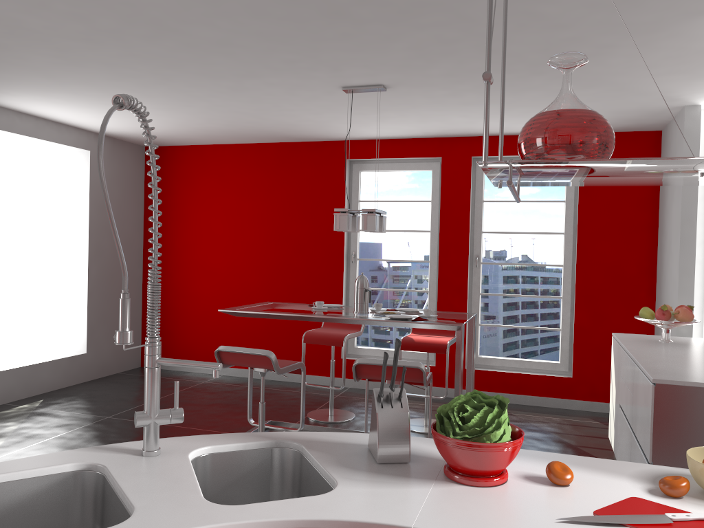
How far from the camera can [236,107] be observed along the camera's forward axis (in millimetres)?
5059

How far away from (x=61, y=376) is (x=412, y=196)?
395 cm

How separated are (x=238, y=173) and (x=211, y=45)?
3310mm

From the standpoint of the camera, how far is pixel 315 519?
1.26 meters

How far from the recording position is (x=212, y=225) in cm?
690

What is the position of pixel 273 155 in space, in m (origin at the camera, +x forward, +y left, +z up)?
(6.66, 0.85, 1.18)

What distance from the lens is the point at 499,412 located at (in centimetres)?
149

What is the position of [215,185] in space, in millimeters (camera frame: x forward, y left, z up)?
(6884, 1541, 881)

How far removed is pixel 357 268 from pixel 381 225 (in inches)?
85.4

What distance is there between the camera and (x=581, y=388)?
18.8 ft

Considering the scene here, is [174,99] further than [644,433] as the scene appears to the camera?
Yes

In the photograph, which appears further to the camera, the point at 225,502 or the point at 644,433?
the point at 644,433

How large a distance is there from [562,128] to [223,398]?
16.6 feet

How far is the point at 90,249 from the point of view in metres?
6.36

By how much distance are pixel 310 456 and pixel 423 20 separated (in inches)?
90.0

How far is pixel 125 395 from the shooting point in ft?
19.1

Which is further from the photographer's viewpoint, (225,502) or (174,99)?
(174,99)

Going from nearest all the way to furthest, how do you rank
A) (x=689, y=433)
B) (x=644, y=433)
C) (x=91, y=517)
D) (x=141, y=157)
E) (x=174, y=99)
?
(x=91, y=517)
(x=689, y=433)
(x=644, y=433)
(x=174, y=99)
(x=141, y=157)

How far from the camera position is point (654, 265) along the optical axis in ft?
18.1

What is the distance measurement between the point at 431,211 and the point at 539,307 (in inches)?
56.4

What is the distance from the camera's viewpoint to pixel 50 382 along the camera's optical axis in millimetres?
5899

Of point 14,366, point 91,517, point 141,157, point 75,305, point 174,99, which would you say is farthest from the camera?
point 141,157

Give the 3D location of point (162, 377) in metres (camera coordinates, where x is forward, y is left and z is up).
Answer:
(6.65, 2.07, -1.24)
